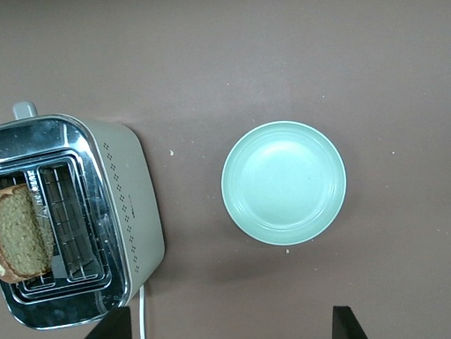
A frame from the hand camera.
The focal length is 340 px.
- Is the toaster on the left or right of the gripper as seen in the photo?
- Left
- Are the gripper fingertips closer than 900 millimetres to the mint-green plate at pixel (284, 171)? Reply YES or NO.
- YES
- What's the fingertip-to-target distance if the target is the slice at pixel (18, 250)?
- 319 millimetres
- Along the approach direction, how far is the toaster past the fingertips?
- 222 millimetres
- In the camera on the hand, the toaster is how much up or down from the gripper center line?
- Up 60 millimetres
